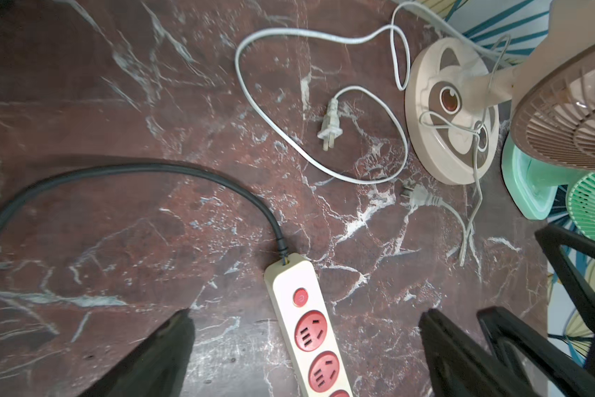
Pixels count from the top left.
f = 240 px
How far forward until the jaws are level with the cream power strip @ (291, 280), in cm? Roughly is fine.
10
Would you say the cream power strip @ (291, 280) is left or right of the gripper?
left
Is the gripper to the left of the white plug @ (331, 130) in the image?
yes
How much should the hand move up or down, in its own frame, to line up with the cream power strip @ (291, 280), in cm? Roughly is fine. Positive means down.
9
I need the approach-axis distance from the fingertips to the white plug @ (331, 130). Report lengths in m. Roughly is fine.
0.20
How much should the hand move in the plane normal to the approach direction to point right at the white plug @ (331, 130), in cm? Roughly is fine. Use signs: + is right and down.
(3, -2)
